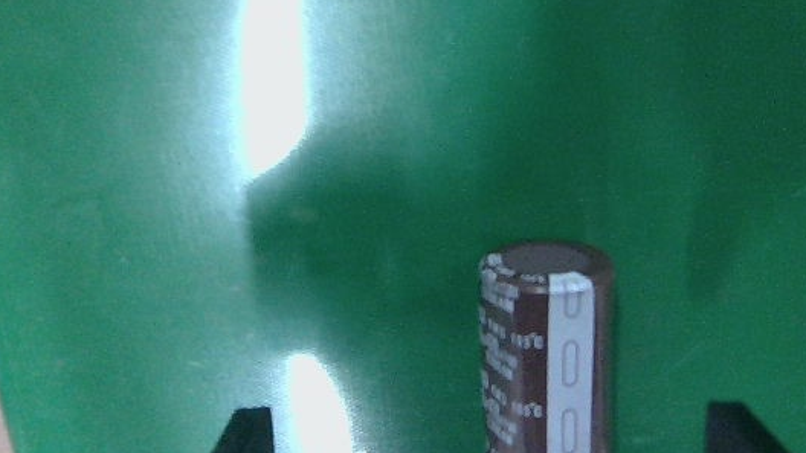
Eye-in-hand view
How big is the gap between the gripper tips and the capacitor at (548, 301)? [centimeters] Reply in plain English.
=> The distance from the fingertips to the capacitor is 3 cm.
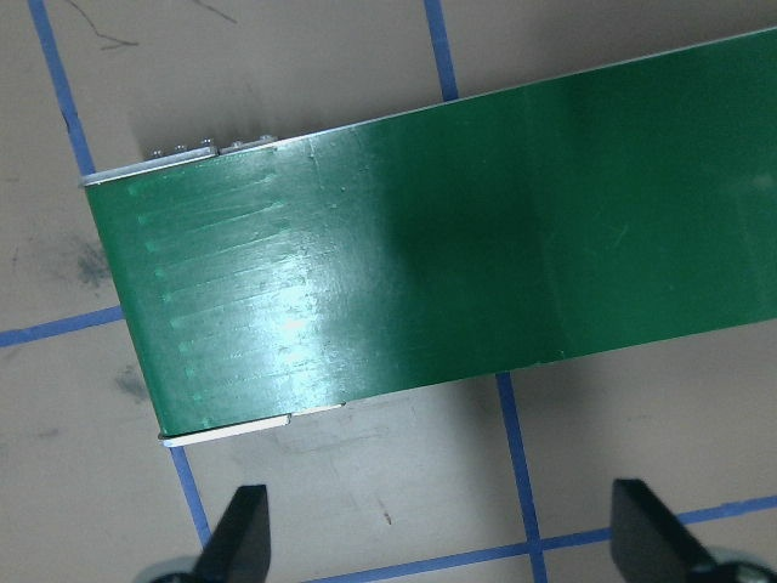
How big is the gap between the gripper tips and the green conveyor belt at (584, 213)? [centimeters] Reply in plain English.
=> The distance from the fingertips to the green conveyor belt is 20 cm.
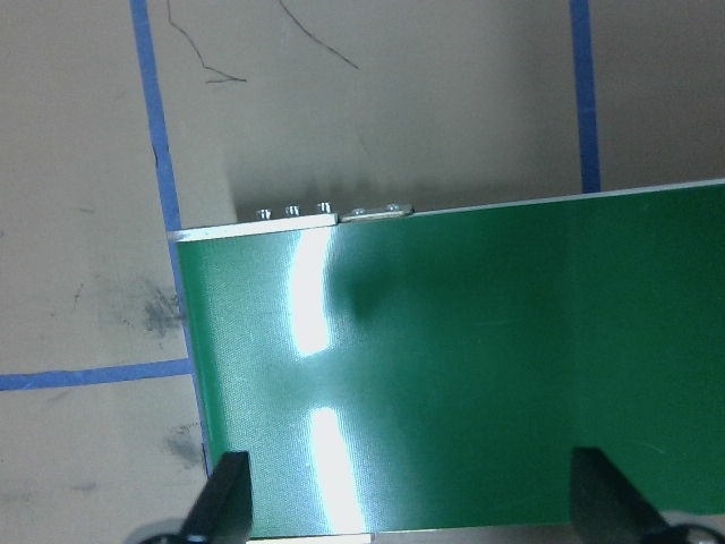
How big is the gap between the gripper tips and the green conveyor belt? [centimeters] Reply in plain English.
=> The distance from the fingertips to the green conveyor belt is 9 cm.
